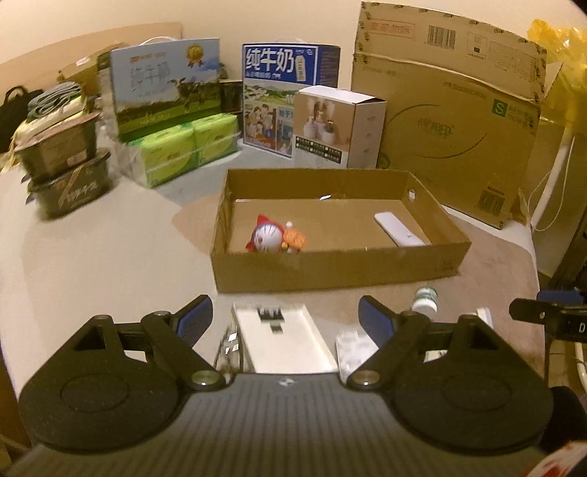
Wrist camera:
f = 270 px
**Of pixel (399, 114) and pixel (263, 320), which has the smaller depth?**
pixel (263, 320)

**I want to know how far pixel (331, 325) is from pixel (412, 186). [inches] Number only.**
12.2

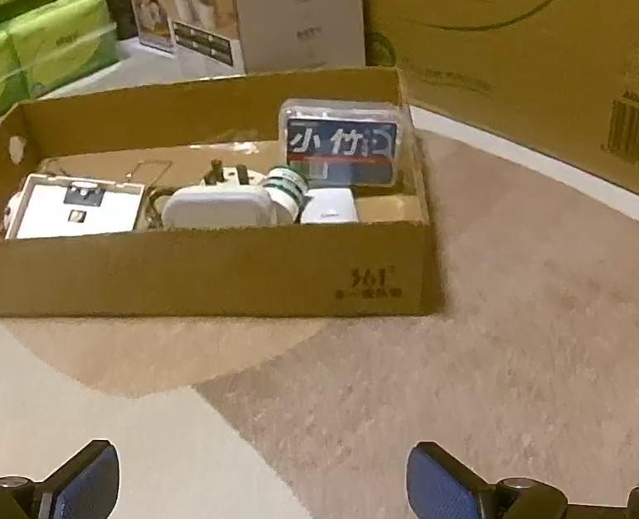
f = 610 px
**Of pixel (30, 429) and pixel (21, 144), which has the smaller depth?**
pixel (30, 429)

**I want to know how far pixel (421, 69) is from pixel (90, 241). [inches] Number only.**
13.3

